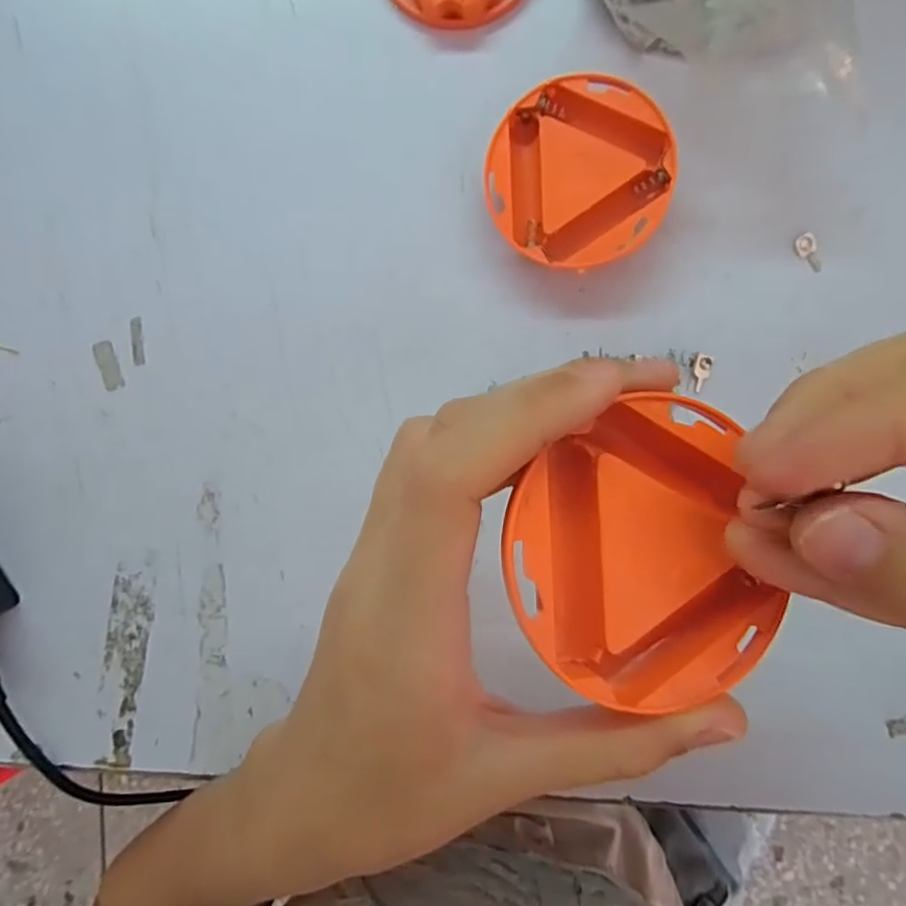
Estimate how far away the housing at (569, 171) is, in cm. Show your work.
Edge pixels: (583, 73), (583, 270)
Real size ~ 7.1 cm
Size in the image = 270 - 73 = 197 px
Focal length ~ 620 px
Distance = focal length * real size / size in the image = 620 * 7.1 / 197 = 22.3 cm
